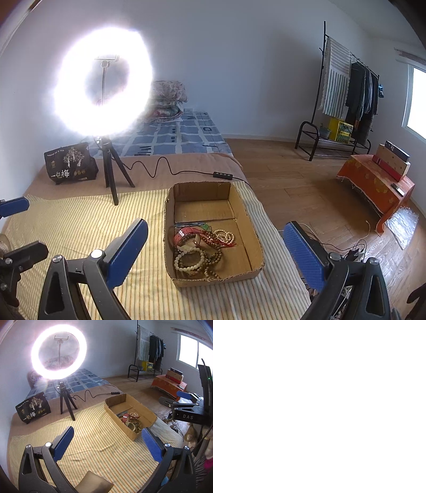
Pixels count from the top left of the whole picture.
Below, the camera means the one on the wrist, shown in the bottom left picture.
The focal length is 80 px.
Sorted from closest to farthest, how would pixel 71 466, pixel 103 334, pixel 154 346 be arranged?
pixel 71 466 → pixel 103 334 → pixel 154 346

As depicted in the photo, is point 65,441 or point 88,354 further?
point 88,354

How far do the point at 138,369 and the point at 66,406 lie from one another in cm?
172.3

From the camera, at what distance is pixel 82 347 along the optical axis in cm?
28.9

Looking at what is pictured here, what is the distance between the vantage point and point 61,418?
406mm

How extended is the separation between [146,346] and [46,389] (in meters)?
2.250

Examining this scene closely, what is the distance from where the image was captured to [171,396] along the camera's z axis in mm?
1237

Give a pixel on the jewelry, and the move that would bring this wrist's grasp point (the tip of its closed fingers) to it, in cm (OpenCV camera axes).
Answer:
[132, 421], offset (12.9, 5.3, 26.9)

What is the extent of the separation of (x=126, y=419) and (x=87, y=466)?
0.246 metres

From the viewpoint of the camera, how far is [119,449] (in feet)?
0.926

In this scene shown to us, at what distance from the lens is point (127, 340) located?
162.8cm

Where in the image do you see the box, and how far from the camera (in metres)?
(124, 427), 0.327 metres

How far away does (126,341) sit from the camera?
1.626 metres

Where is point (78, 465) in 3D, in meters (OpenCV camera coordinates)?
(-0.100, 0.217, 0.220)

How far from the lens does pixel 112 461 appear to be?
24.3 cm

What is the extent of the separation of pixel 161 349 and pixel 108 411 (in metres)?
2.485

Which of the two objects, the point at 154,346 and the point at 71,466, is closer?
the point at 71,466

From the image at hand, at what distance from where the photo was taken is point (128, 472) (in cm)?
20.3

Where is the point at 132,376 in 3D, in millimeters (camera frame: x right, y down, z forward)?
(714, -756, 2099)
